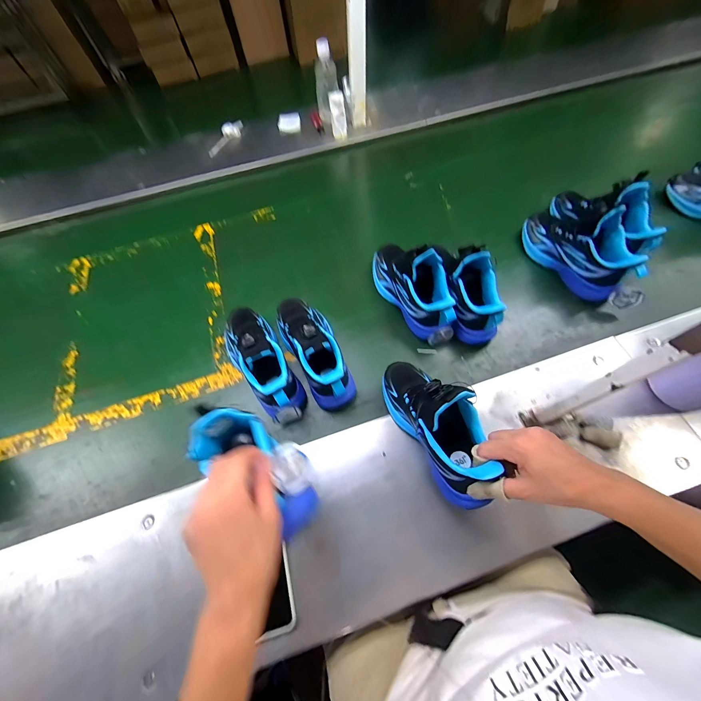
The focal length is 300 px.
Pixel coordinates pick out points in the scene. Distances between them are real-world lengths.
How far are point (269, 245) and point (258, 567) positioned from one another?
2.182ft

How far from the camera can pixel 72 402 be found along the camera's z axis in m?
0.56

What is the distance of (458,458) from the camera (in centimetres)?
41.7

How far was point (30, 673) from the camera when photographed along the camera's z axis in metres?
0.38

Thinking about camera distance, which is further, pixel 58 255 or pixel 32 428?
pixel 58 255

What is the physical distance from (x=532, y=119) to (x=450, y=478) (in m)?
0.94

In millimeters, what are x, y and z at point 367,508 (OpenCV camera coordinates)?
(26, 236, 451)

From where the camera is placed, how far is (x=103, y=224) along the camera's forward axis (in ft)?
2.66

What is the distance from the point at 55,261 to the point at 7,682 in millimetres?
785

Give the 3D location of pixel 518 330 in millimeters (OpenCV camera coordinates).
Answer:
(325, -38, 582)

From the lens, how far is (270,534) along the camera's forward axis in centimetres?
25.2

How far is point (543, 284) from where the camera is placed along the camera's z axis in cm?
67.0

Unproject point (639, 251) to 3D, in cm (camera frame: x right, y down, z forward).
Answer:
(54.8, -18.8, 57.0)

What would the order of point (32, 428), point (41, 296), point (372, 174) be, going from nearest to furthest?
point (32, 428) < point (41, 296) < point (372, 174)

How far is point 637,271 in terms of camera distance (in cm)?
52.3

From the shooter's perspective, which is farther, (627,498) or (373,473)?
(373,473)

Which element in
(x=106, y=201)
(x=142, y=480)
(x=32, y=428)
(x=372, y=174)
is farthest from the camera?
(x=372, y=174)

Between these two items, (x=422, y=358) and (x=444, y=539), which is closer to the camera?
(x=444, y=539)

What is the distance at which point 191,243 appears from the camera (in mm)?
745

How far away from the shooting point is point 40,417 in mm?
560

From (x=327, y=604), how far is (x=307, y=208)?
81.0 cm

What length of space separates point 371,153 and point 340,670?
1167mm

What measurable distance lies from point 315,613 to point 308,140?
3.724 feet
